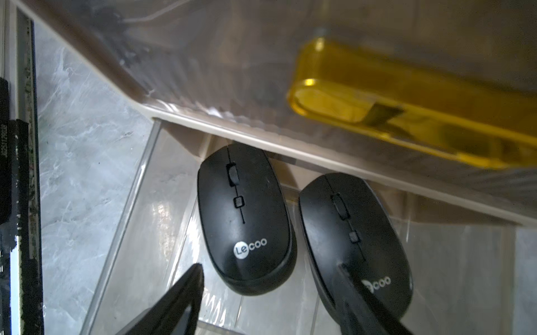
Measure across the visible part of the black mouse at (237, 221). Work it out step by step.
Actual span ≈ 5.5 cm
Opposite edges: (203, 231), (286, 207)
Span in the image = √((286 − 203)² + (231 − 207)²) = 86 px
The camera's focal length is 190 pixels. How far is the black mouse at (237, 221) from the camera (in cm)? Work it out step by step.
Depth = focal length × actual span ÷ span in the image = 190 × 5.5 ÷ 86 = 12.2 cm
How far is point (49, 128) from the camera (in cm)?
25.7
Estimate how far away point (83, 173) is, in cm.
24.3
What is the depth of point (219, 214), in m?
0.122
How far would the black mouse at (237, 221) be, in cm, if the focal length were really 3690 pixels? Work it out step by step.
Depth = focal length × actual span ÷ span in the image = 3690 × 5.5 ÷ 86 = 236.0 cm
